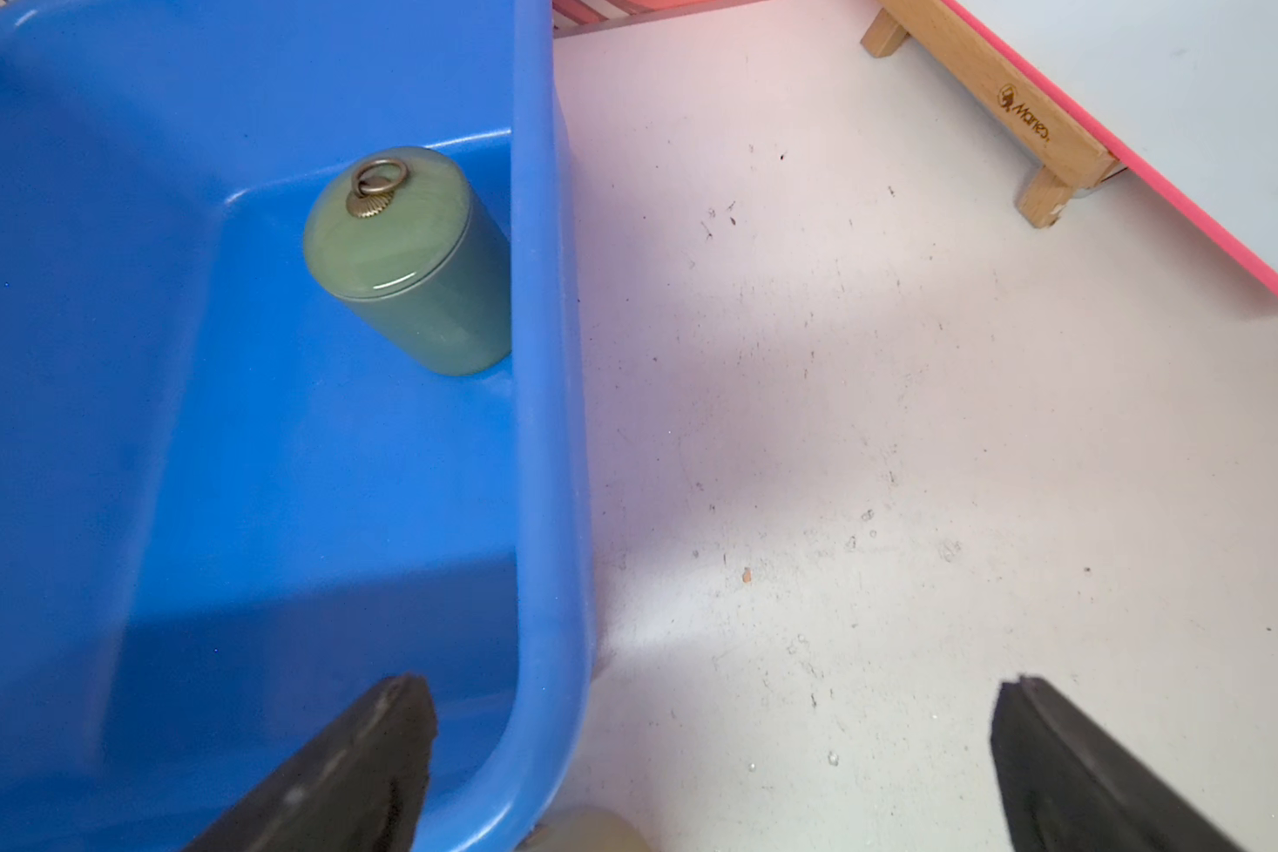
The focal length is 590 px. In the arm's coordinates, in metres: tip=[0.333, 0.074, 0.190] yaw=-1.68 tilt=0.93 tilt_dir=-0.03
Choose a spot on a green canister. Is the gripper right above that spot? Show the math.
Green canister: at (405, 243)
Spot straight below the gripper: (766, 699)
Gap right in the image ≈ -0.155 m
Gap up in the image ≈ 0.169 m
Image right, in the arm's axes = (cos(yaw), sin(yaw)) = (cos(-1.68), sin(-1.68)) = (-0.109, -0.994)
Image up, in the arm's axes = (-sin(yaw), cos(yaw)) = (0.994, -0.109)
Move = gap right × image right + gap up × image up = -0.155 × (-0.109, -0.994) + 0.169 × (0.994, -0.109) = (0.185, 0.136) m
Goal = tip + move = (0.333, 0.074) + (0.185, 0.136) = (0.518, 0.210) m
Length of the move = √(0.185² + 0.136²) = 0.230 m
Lined up (within 0.02 m)? 0.230 ≥ 0.02, so no
